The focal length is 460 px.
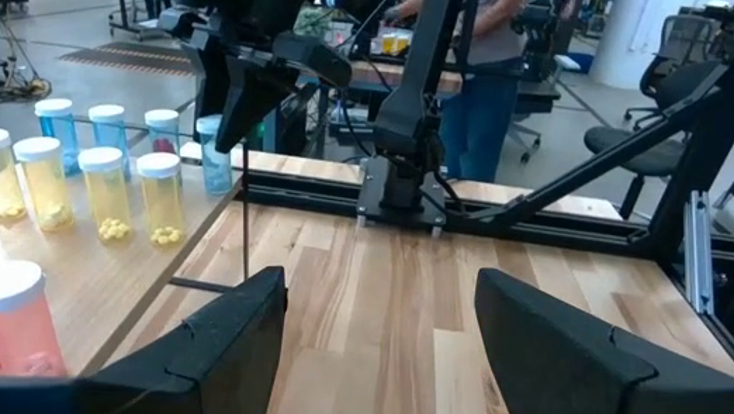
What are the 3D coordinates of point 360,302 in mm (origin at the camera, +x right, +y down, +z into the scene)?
(-8, 105, 504)

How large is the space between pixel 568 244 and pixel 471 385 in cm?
31.3

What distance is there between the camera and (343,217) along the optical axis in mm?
661

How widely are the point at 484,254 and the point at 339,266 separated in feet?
0.657

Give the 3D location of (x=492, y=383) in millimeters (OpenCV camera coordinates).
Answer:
(116, 163, 424)

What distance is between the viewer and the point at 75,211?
337mm

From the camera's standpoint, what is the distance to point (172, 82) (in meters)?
3.807

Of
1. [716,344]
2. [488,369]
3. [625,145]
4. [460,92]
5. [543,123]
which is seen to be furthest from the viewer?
[543,123]

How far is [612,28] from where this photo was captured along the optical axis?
4.497 meters

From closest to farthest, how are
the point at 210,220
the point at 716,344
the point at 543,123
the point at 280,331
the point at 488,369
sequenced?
the point at 280,331 → the point at 210,220 → the point at 488,369 → the point at 716,344 → the point at 543,123

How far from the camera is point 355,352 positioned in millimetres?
439

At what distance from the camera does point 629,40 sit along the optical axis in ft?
14.640

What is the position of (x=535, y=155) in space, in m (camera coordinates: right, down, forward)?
(1.096, -0.335, 3.031)

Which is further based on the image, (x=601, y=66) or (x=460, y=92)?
(x=601, y=66)

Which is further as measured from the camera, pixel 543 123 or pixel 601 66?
pixel 601 66

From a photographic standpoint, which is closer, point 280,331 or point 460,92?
point 280,331

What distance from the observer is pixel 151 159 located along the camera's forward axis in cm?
29.4

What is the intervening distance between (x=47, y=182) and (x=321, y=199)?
0.393 meters

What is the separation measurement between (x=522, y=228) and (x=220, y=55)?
0.466 meters

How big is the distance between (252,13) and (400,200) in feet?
1.147

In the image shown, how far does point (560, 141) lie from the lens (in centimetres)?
334.5

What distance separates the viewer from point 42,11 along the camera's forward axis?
16.897 ft
